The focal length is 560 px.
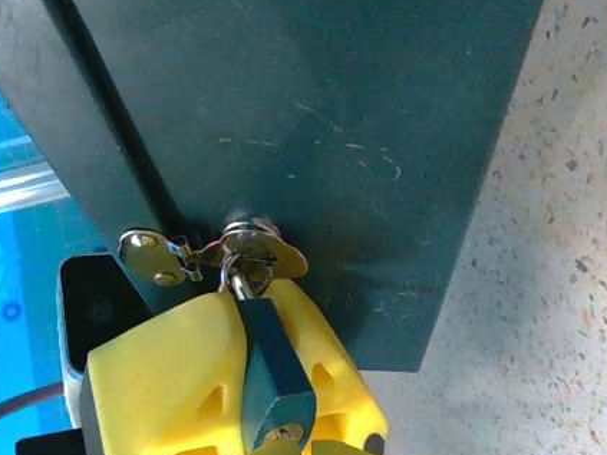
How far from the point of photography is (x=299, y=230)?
112 mm

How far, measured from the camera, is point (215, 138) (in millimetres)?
94

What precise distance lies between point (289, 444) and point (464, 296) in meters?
0.17

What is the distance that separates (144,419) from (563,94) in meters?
0.12

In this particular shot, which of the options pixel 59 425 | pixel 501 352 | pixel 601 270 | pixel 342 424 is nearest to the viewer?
pixel 342 424

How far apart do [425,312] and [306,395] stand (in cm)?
5.5

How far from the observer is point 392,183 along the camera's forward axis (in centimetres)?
10.4

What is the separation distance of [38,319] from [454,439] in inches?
25.32

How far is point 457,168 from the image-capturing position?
10.1 centimetres

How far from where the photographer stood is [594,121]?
0.418 feet

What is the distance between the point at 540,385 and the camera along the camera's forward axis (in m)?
0.18

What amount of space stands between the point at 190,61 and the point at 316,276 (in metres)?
0.06

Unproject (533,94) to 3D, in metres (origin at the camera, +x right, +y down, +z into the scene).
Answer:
(0.061, -0.035, 0.150)

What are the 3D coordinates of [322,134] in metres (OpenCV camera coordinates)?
(0.003, -0.015, 0.094)

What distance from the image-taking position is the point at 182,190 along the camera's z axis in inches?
4.01

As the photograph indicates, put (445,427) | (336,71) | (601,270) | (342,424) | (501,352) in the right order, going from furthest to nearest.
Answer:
(445,427)
(501,352)
(601,270)
(342,424)
(336,71)

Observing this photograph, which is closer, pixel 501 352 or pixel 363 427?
pixel 363 427

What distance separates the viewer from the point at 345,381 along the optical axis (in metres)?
0.11

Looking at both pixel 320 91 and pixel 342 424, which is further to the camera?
pixel 342 424

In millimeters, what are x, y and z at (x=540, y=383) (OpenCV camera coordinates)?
(79, 52, 183)

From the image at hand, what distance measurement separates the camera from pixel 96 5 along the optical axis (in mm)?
75

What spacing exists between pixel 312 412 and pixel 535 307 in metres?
0.11

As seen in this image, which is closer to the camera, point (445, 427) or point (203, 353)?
point (203, 353)
